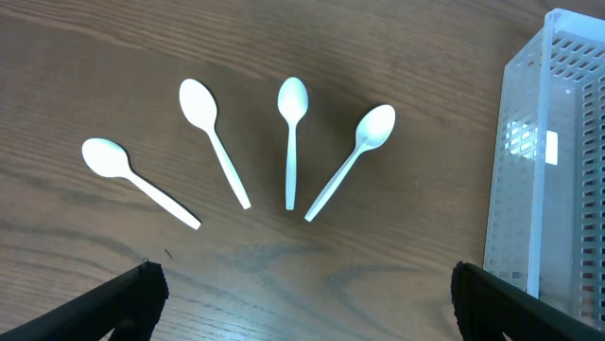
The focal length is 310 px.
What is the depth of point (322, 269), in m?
0.331
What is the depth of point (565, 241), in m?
0.355
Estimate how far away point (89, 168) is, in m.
0.343
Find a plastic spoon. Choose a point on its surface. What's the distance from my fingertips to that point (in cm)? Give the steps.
Where the fingertips would meet: pixel (302, 280), depth: about 9.5 cm
Plastic spoon: pixel (198, 104), depth: about 35.9 cm
Ahead = object depth - fingertip depth = 35.9 - 9.5 = 26.4 cm
Right of the fingertips: about -12.3 cm
Down from the fingertips: about -11.1 cm
Straight-line distance = sqrt(ahead^2 + right^2 + down^2) = sqrt(26.4^2 + (-12.3)^2 + (-11.1)^2) = 31.2 cm
